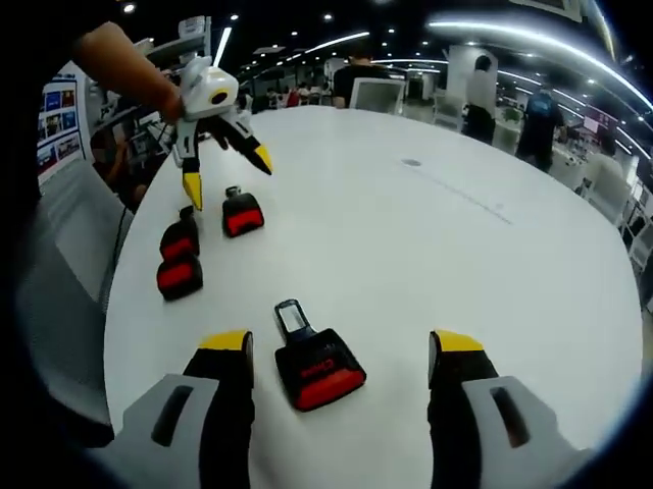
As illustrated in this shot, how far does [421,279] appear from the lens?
0.201m

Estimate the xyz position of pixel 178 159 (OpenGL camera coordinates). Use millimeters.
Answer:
(-202, 109, -215)

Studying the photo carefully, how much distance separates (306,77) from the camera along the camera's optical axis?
4528mm

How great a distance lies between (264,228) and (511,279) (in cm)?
31.9

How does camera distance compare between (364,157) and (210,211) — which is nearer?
(210,211)

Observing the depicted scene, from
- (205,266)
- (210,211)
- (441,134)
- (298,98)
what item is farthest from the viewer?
(298,98)

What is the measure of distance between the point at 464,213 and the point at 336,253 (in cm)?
21.5

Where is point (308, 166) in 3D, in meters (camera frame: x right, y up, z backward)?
(-0.051, 0.163, -0.443)

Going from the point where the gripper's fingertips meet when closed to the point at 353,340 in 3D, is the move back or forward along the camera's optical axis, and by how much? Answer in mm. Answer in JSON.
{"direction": "forward", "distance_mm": 33}

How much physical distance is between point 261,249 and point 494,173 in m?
0.572

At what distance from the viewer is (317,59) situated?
4.265 m

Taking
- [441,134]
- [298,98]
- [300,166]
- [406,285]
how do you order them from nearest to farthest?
[406,285]
[300,166]
[441,134]
[298,98]

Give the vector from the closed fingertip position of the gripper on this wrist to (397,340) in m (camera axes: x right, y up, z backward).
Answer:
(0.048, -0.017, -0.029)

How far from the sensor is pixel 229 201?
27.8cm

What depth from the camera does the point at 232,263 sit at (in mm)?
229

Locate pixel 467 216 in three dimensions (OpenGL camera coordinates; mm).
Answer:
(206, 39, -281)

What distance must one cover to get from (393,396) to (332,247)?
168mm

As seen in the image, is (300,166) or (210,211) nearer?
(210,211)

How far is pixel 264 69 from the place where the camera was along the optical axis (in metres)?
4.396

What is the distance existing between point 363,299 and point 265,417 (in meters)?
0.131

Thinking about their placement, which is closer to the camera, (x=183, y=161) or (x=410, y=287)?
(x=410, y=287)

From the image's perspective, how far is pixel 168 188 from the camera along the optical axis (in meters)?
0.447

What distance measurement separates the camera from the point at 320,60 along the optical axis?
4.274 metres

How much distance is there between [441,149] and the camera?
1.826 ft

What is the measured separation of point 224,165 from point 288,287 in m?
0.480

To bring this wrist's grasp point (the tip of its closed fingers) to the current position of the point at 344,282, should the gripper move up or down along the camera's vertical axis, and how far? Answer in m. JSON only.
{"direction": "up", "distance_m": 0.023}

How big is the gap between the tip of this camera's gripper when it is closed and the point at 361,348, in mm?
39
